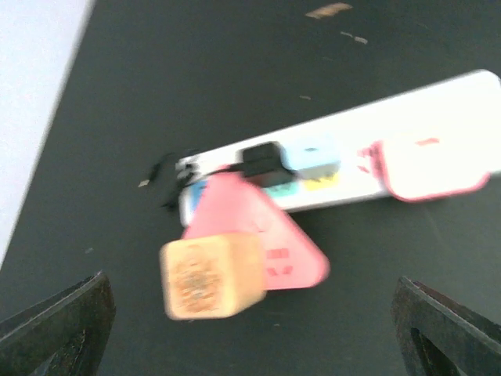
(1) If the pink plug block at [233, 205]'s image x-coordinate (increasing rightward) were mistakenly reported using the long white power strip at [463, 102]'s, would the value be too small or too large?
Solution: too large
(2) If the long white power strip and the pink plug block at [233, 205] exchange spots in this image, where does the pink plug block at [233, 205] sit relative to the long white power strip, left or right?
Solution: right
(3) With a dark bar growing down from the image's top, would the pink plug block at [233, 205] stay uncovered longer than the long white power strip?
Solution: yes
